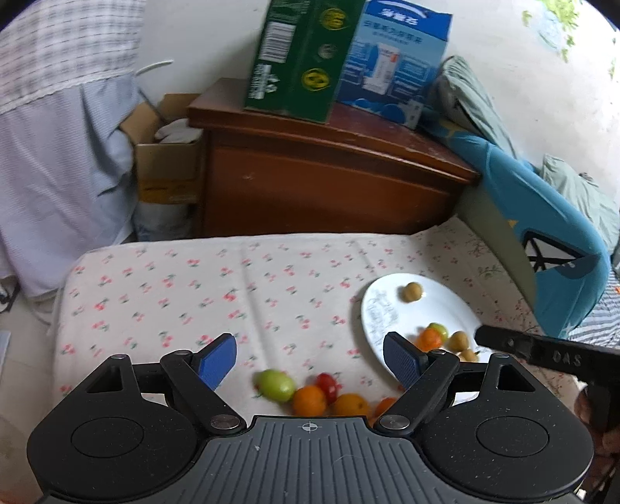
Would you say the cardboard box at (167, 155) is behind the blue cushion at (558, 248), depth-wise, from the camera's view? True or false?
True.
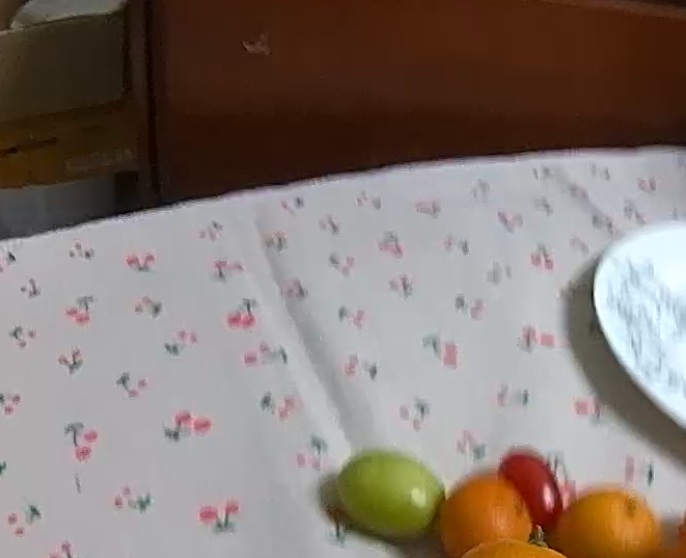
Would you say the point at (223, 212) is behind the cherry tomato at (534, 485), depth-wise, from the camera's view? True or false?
True.
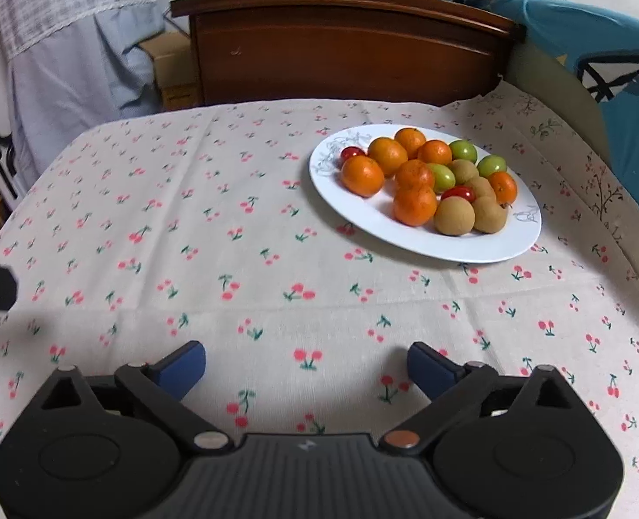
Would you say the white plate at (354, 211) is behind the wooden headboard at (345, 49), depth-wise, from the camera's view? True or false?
False.
